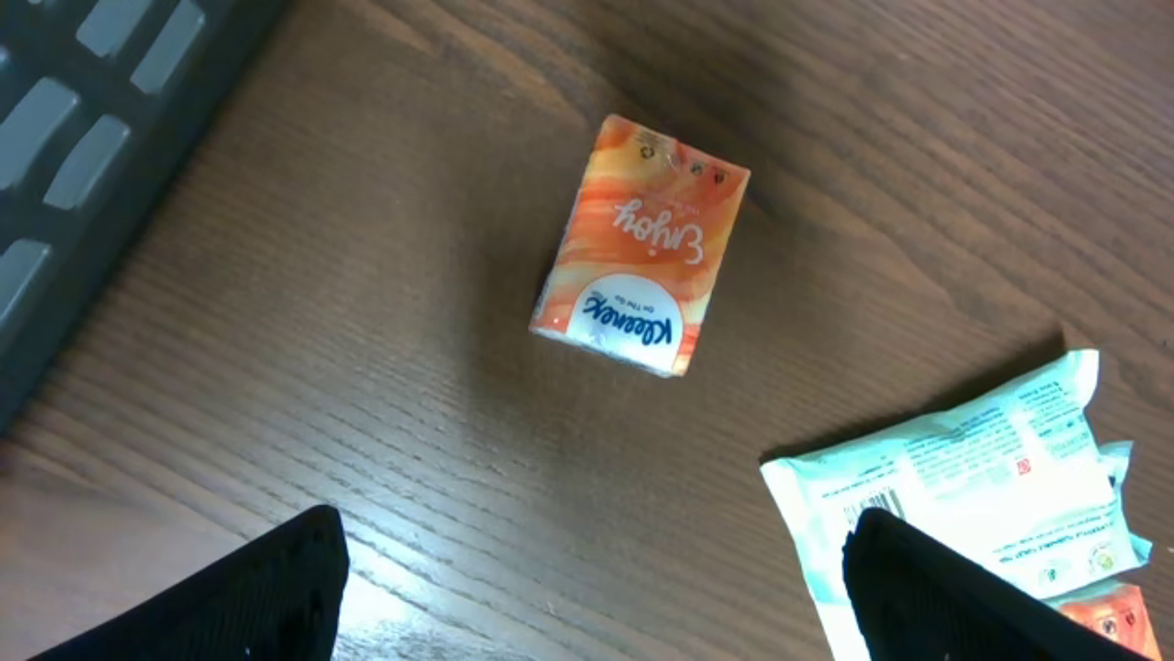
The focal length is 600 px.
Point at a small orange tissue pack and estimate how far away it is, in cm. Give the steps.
Pixel: (641, 246)
Opposite edges: (605, 355), (679, 141)
Apparent size = √((679 − 605)² + (355 − 141)²) = 226 px
Real size ≈ 7.5 cm
Distance from the camera = focal length × real size / apparent size = 600 × 7.5 / 226 = 19.9 cm
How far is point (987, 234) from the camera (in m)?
0.242
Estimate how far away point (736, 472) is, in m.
0.221
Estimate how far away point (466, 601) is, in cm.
20.6
